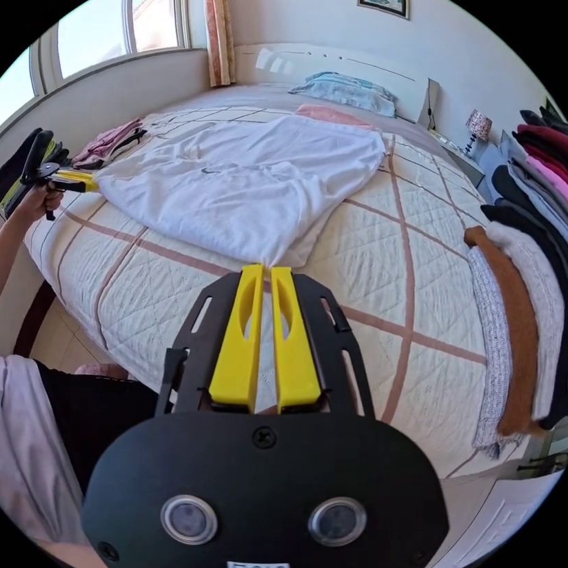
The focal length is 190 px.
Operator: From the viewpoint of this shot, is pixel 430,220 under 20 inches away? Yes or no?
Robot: Yes
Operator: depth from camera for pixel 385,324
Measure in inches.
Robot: 7.6
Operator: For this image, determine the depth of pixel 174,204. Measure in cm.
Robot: 25.5
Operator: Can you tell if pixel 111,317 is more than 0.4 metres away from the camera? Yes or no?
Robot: No
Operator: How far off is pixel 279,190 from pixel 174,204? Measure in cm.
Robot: 16.4
